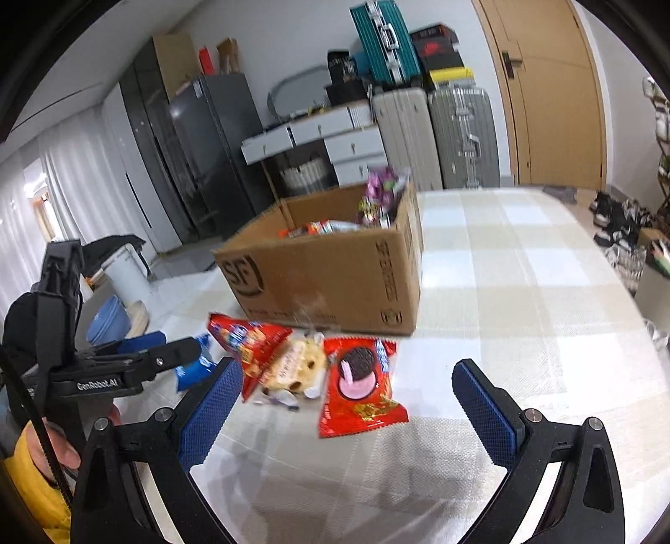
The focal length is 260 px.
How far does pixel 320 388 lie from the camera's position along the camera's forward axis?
21.8cm

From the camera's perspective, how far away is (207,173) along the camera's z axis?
2082 millimetres

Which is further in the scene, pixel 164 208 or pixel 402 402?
pixel 164 208

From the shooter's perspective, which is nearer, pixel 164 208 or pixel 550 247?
pixel 550 247

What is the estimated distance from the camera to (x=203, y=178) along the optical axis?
7.042 feet

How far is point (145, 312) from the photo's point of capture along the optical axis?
673mm

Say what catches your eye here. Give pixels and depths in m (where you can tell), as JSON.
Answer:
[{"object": "clear biscuit pack", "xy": [293, 368]}, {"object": "red Oreo pack", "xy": [359, 385], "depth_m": 0.194}, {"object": "blue bowl", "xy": [104, 322]}]

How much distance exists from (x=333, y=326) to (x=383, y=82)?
1.91 m

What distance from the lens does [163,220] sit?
277.1 centimetres

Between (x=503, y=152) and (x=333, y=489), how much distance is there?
272.6cm

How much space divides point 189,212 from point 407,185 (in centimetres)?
316.2

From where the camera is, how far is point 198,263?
235.0 centimetres

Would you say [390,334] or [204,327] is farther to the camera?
[204,327]

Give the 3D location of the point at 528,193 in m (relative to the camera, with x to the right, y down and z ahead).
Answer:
(0.406, -0.219, 0.441)

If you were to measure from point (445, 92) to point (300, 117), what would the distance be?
3.654 ft

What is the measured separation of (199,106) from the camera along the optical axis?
5.240ft

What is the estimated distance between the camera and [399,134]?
1.54 meters

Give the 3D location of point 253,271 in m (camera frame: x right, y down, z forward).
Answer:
(-0.100, -0.021, 0.260)
